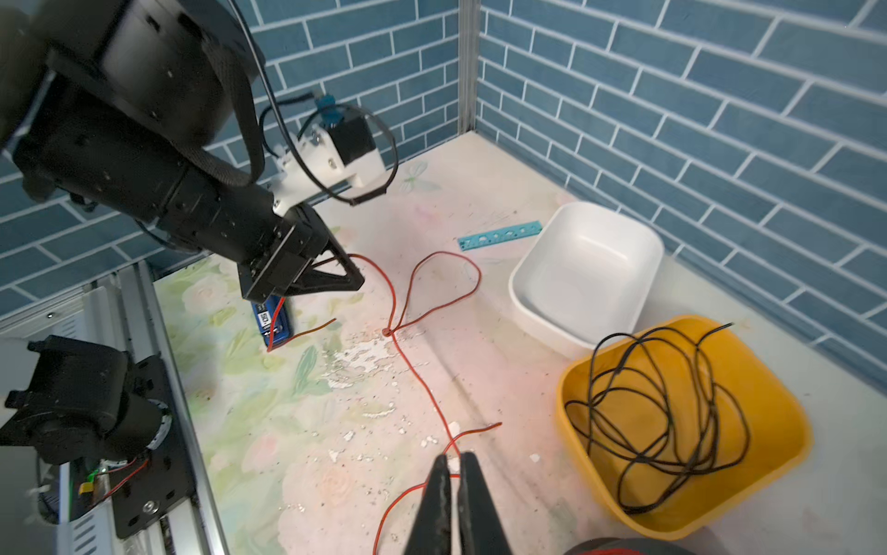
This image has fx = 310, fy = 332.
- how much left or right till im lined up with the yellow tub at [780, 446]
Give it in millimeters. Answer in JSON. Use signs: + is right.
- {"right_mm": 362}
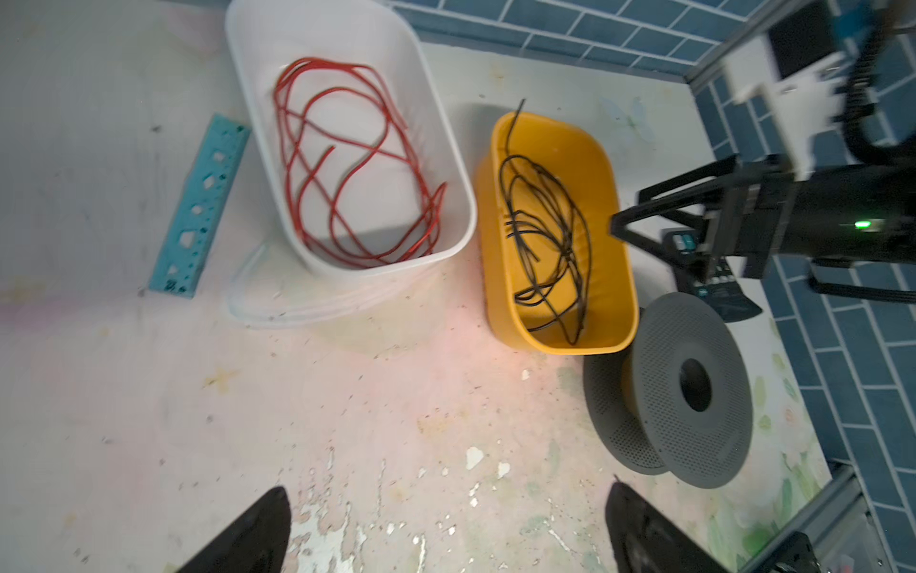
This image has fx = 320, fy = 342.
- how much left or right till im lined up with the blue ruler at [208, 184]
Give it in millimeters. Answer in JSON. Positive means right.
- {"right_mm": -204}
